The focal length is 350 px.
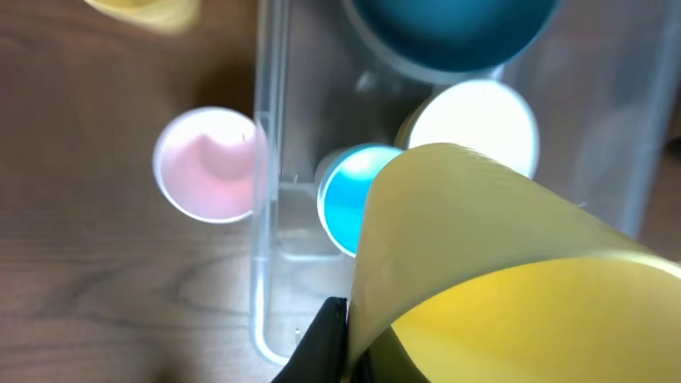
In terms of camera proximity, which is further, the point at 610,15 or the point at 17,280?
the point at 610,15

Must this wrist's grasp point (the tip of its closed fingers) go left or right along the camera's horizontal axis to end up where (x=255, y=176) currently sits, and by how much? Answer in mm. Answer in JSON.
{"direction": "left", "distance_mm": 79}

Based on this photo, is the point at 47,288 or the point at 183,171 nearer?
the point at 183,171

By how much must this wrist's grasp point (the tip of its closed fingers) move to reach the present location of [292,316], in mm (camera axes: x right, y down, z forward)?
(-52, 95, 263)

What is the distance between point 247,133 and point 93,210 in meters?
0.147

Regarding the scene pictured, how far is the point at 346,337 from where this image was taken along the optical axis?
0.234 ft

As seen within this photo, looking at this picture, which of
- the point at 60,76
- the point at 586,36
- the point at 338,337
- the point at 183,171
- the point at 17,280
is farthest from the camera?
the point at 586,36

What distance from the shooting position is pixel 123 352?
327 mm

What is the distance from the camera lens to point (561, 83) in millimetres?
366

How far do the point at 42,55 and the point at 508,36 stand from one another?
0.356 m

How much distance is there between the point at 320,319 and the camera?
78 mm

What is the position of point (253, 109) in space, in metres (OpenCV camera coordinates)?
(-0.079, -0.073, 0.305)

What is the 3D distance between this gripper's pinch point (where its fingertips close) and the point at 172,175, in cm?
18.5

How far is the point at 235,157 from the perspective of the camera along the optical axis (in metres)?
0.307

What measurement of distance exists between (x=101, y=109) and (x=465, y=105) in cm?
30.3

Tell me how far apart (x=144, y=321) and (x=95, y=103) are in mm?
201

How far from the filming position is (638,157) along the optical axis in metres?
0.411

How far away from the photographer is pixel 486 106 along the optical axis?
0.305 meters

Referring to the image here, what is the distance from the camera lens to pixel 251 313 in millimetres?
347

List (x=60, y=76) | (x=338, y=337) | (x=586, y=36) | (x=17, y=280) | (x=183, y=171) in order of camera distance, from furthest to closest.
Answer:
(x=586, y=36), (x=17, y=280), (x=60, y=76), (x=183, y=171), (x=338, y=337)

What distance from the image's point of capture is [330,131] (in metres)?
0.323

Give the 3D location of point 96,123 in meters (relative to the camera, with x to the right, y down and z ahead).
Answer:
(-0.203, -0.056, 0.281)

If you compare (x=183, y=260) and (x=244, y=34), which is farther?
(x=183, y=260)

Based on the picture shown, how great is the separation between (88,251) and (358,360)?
0.330 meters

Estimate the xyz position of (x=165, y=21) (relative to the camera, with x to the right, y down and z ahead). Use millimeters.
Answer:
(-130, -125, 251)

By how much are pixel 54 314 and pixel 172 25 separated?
274 mm

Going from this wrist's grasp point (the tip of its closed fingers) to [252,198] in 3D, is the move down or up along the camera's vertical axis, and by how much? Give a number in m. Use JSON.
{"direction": "up", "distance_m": 0.028}
